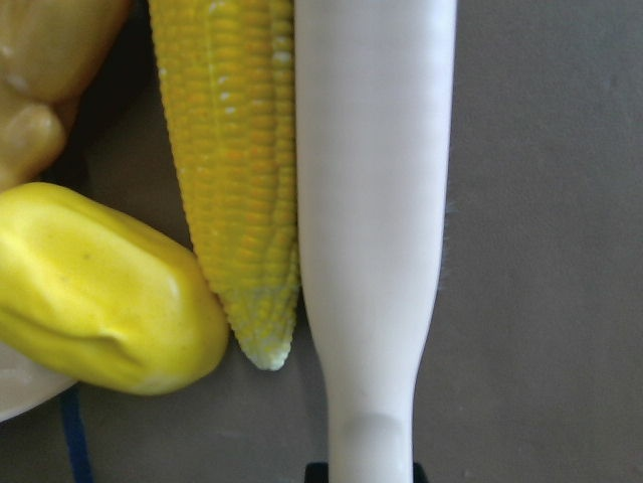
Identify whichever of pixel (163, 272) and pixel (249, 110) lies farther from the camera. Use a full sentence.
Checking pixel (163, 272) against pixel (249, 110), the farther from the camera turns out to be pixel (163, 272).
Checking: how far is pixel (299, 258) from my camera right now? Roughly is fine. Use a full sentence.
Pixel (299, 258) is at a depth of 13 cm.
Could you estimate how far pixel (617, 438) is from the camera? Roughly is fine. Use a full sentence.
From the viewpoint of this photo, pixel (617, 438) is 18 cm away.
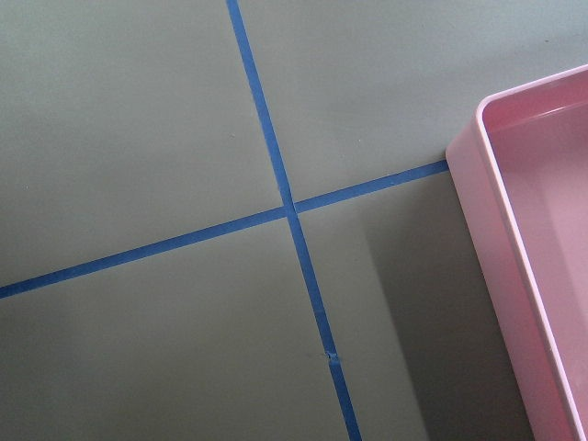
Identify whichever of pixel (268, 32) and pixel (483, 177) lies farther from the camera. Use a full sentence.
Checking pixel (268, 32) against pixel (483, 177), the farther from the camera turns out to be pixel (268, 32).
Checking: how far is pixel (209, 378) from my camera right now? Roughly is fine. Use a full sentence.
Pixel (209, 378) is at a depth of 39 cm.
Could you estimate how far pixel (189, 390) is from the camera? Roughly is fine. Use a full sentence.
From the viewpoint of this photo, pixel (189, 390) is 39 cm away.
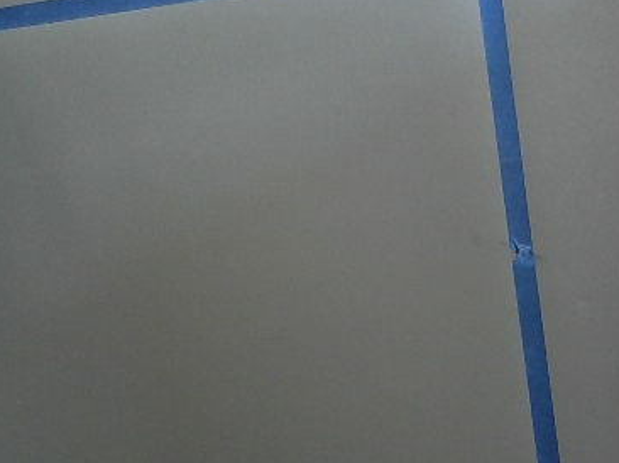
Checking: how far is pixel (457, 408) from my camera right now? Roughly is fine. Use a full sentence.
Pixel (457, 408) is at a depth of 36 cm.
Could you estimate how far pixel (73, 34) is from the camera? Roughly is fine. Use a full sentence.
From the viewpoint of this photo, pixel (73, 34) is 36 cm away.
